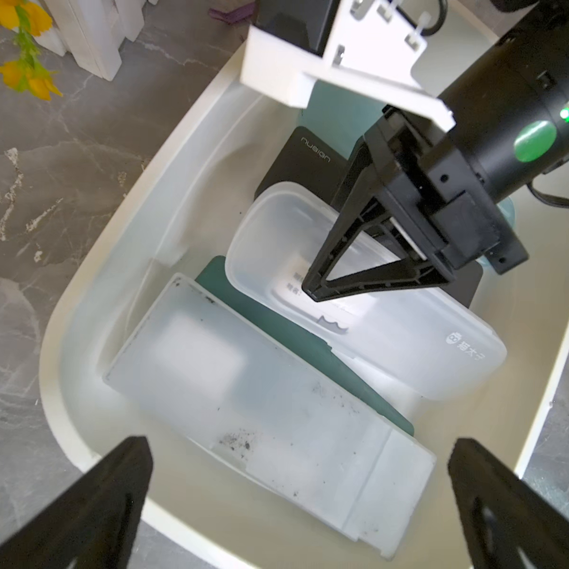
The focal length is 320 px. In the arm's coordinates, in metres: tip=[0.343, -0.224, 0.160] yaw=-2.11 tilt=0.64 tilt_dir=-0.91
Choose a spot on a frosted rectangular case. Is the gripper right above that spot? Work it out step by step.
Frosted rectangular case: at (255, 408)
Spot straight below the gripper: (251, 384)
Gap right in the image ≈ 0.003 m
Gap up in the image ≈ -0.013 m
Image right, in the arm's axes = (cos(yaw), sin(yaw)) = (cos(-2.11), sin(-2.11)) = (-0.513, -0.858)
Image up, in the arm's axes = (-sin(yaw), cos(yaw)) = (0.858, -0.513)
Move = gap right · image right + gap up · image up = 0.003 · (-0.513, -0.858) + (-0.013) · (0.858, -0.513) = (-0.013, 0.004) m
Goal = tip + move = (0.343, -0.224) + (-0.013, 0.004) = (0.330, -0.220) m
Length of the move = √((-0.013)² + 0.004²) = 0.014 m
Lined up (within 0.02 m)? 0.014 < 0.02, so yes
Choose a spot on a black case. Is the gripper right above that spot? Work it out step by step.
Black case: at (295, 162)
Spot straight below the gripper: (251, 384)
Gap right in the image ≈ 0.035 m
Gap up in the image ≈ 0.148 m
Image right, in the arm's axes = (cos(yaw), sin(yaw)) = (cos(-2.11), sin(-2.11)) = (-0.513, -0.858)
Image up, in the arm's axes = (-sin(yaw), cos(yaw)) = (0.858, -0.513)
Move = gap right · image right + gap up · image up = 0.035 · (-0.513, -0.858) + 0.148 · (0.858, -0.513) = (0.109, -0.106) m
Goal = tip + move = (0.343, -0.224) + (0.109, -0.106) = (0.452, -0.330) m
Length of the move = √(0.109² + (-0.106)²) = 0.152 m
Lined up (within 0.02 m)? 0.152 ≥ 0.02, so no
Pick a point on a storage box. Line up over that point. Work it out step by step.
Storage box: at (102, 295)
Spot straight below the gripper: (251, 384)
Gap right in the image ≈ -0.081 m
Gap up in the image ≈ 0.049 m
Image right, in the arm's axes = (cos(yaw), sin(yaw)) = (cos(-2.11), sin(-2.11)) = (-0.513, -0.858)
Image up, in the arm's axes = (-sin(yaw), cos(yaw)) = (0.858, -0.513)
Move = gap right · image right + gap up · image up = -0.081 · (-0.513, -0.858) + 0.049 · (0.858, -0.513) = (0.084, 0.044) m
Goal = tip + move = (0.343, -0.224) + (0.084, 0.044) = (0.427, -0.180) m
Length of the move = √(0.084² + 0.044²) = 0.095 m
Lined up to begin with (within 0.02 m)? 0.095 ≥ 0.02, so no
